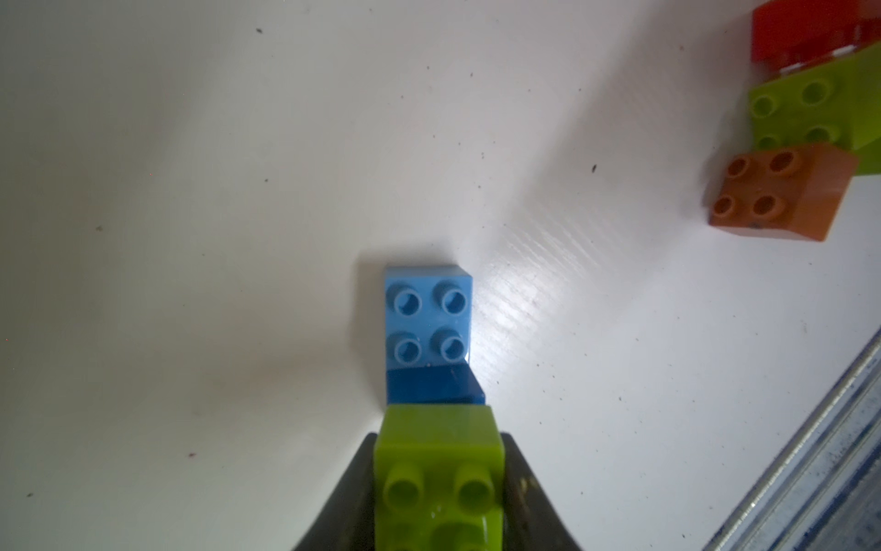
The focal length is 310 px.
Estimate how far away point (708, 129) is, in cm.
13.5
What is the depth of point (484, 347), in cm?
13.5
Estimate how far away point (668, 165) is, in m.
0.135
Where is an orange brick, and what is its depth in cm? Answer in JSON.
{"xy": [784, 188], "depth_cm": 12.1}
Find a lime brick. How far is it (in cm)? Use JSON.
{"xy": [438, 452], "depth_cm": 7.2}
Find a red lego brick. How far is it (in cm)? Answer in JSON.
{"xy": [800, 29], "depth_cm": 11.8}
